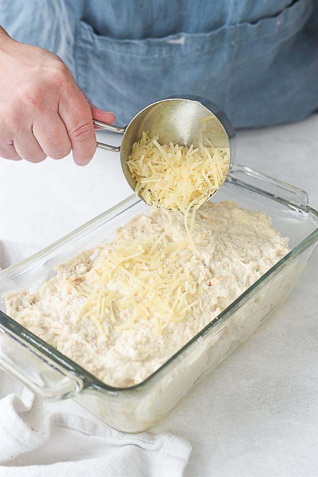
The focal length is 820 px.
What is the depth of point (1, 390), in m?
0.54
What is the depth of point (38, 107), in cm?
54.8
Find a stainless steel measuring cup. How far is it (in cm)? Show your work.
Location: (173, 127)
Edges: (97, 143), (227, 119)
Apparent span = √((227 - 97)² + (143 - 119)²) = 132 px
Actual span ≈ 9.6 cm
Depth = focal length × actual span / apparent span = 820 × 9.6 / 132 = 59.6 cm
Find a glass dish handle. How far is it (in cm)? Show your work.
Location: (269, 185)
Edges: (231, 169), (307, 202)
Apparent span = √((307 - 231)² + (202 - 169)²) = 83 px
Actual span ≈ 6.7 cm
Depth = focal length × actual span / apparent span = 820 × 6.7 / 83 = 66.2 cm
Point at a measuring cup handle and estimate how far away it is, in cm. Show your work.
Location: (109, 129)
Edges: (101, 121), (115, 151)
Apparent span = √((115 - 101)² + (151 - 121)²) = 33 px
Actual span ≈ 2.3 cm
Depth = focal length × actual span / apparent span = 820 × 2.3 / 33 = 57.2 cm
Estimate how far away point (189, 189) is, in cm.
58.2
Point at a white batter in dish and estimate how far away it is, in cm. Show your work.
Location: (149, 289)
Edges: (44, 339), (275, 230)
Apparent span = √((275 - 44)² + (339 - 230)²) = 255 px
Actual span ≈ 17.1 cm
Depth = focal length × actual span / apparent span = 820 × 17.1 / 255 = 55.0 cm
